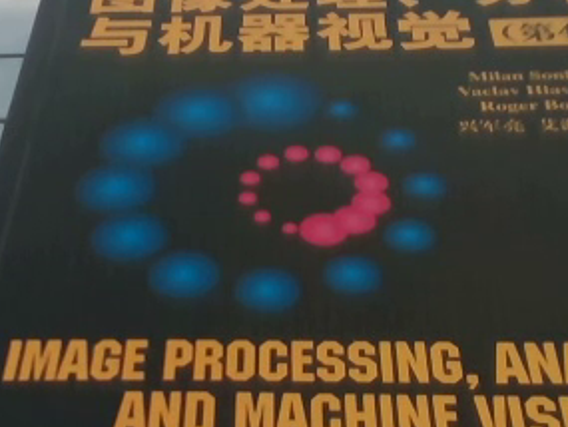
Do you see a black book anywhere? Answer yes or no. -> Yes.
